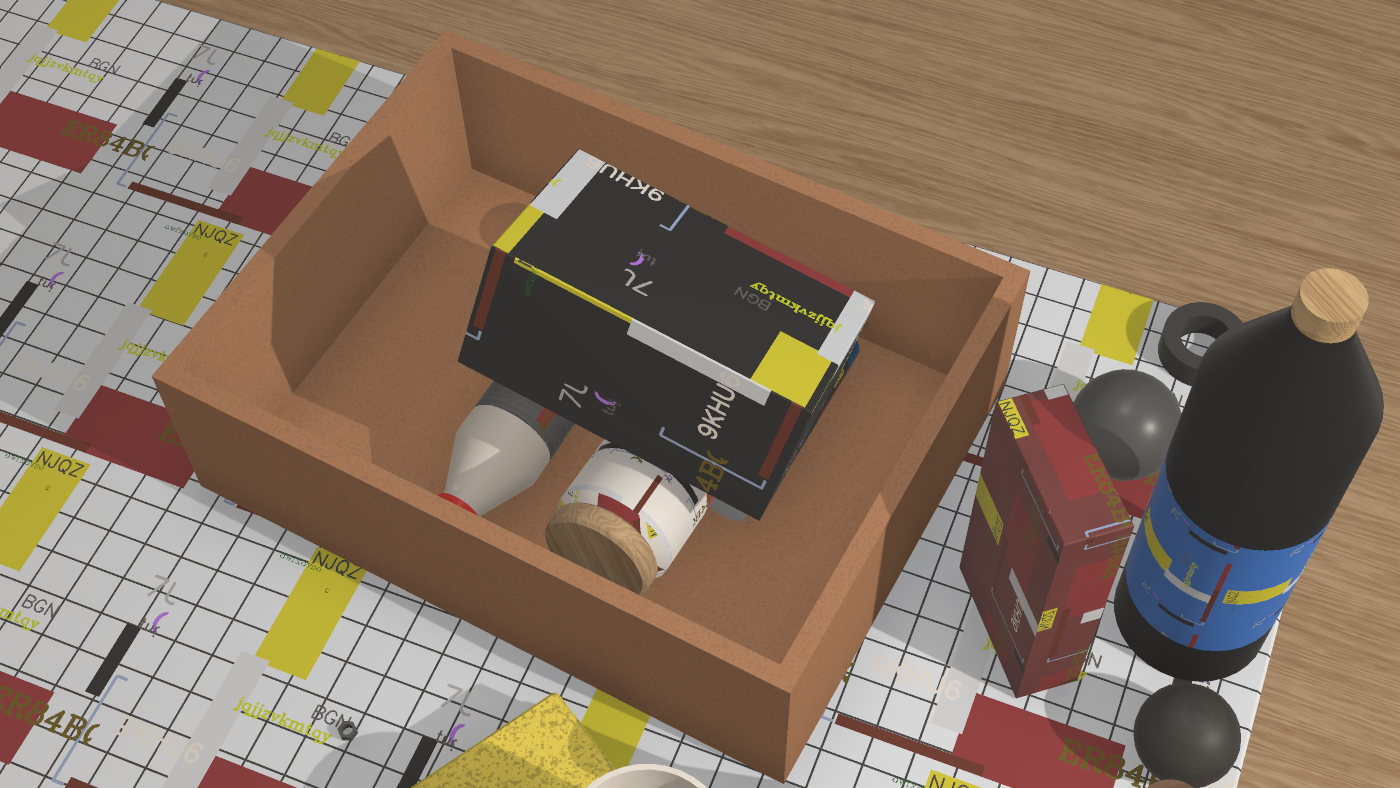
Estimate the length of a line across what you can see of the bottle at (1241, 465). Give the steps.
Physical size ≈ 8.6 cm
Edges: (1176, 430), (1332, 514)
Apparent size = √((1332 - 1176)² + (514 - 430)²) = 177 px
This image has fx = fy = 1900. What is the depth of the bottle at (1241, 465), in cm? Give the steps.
Distance = focal length · physical size / apparent size = 1900 · 8.6 / 177 = 92.3 cm
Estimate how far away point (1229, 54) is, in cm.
246.3
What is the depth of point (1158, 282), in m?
2.26
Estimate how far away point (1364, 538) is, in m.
2.07
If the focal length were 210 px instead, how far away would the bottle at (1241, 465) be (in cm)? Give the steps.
Distance = focal length · physical size / apparent size = 210 · 8.6 / 177 = 10.2 cm
